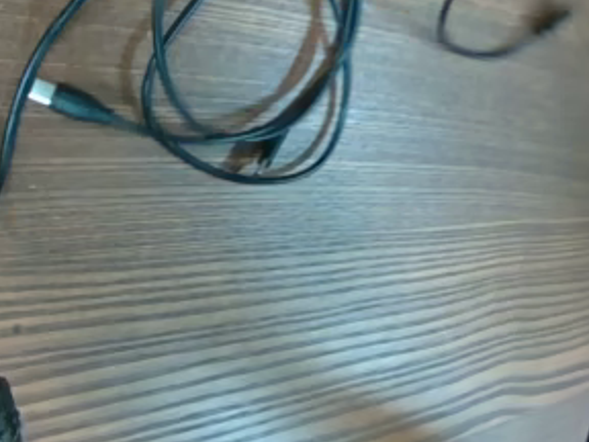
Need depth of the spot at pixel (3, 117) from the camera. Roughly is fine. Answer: 23 cm
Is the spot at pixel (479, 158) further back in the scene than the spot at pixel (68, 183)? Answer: yes
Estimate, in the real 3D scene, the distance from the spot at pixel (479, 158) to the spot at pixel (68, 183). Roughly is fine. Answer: 24 cm
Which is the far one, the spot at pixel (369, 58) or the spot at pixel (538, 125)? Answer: the spot at pixel (538, 125)
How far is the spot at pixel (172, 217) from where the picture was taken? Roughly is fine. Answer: 28 cm
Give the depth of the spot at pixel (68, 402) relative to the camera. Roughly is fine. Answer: 27 cm
